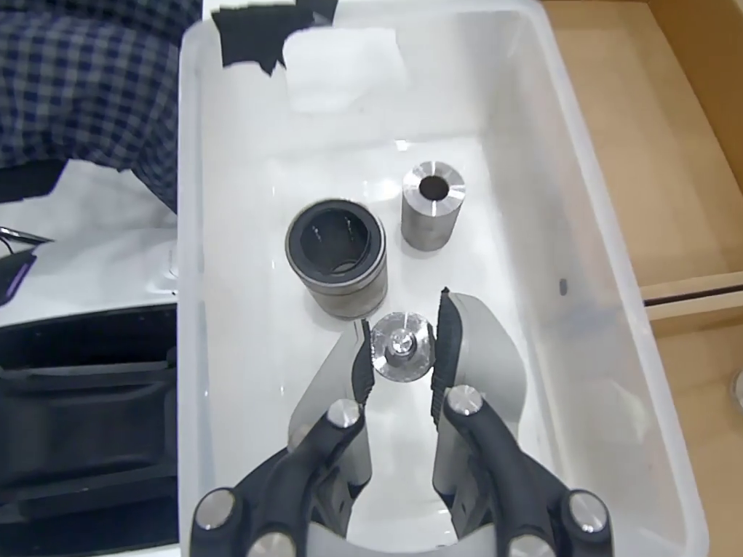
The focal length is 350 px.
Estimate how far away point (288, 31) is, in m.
0.18
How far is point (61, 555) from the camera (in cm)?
38.4
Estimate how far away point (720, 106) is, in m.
0.28
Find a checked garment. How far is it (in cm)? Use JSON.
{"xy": [65, 46], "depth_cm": 35.1}
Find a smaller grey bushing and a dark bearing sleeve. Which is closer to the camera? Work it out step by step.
Smaller grey bushing: pixel (434, 201), depth ≈ 20.6 cm
Dark bearing sleeve: pixel (336, 256), depth ≈ 22.7 cm
Comparison: 20.6 < 22.7
Answer: smaller grey bushing
